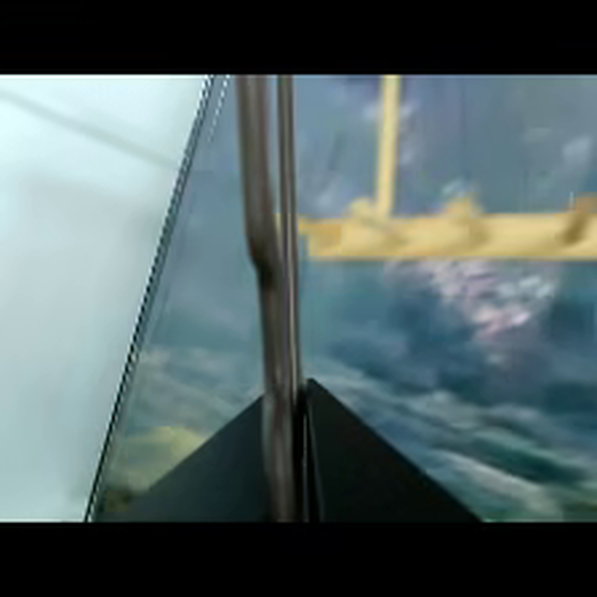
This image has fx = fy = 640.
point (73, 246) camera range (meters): 0.441
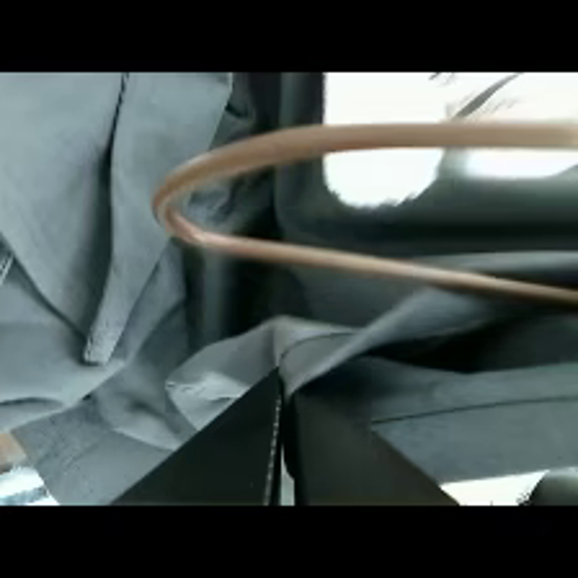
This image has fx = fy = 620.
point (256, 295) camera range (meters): 0.349
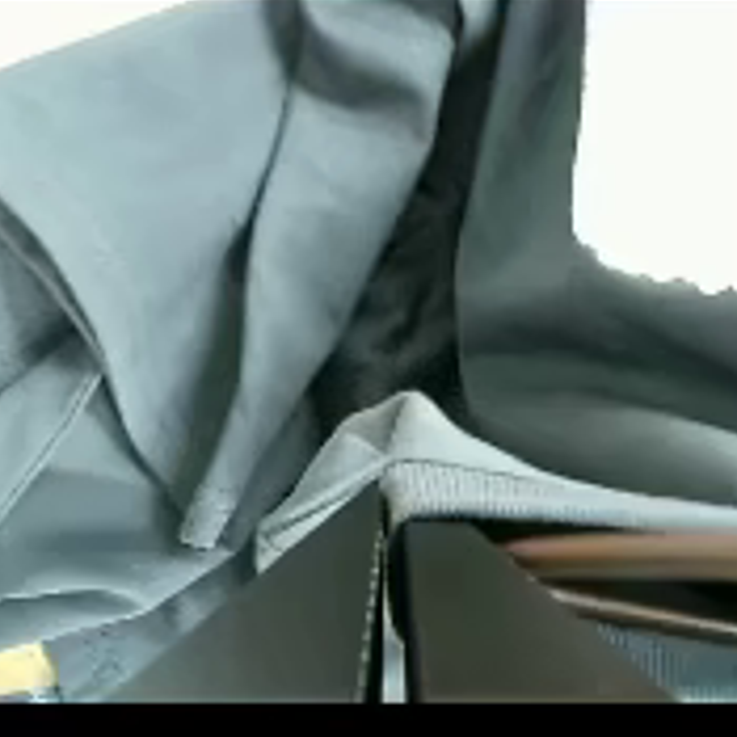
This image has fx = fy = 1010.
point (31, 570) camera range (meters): 0.276
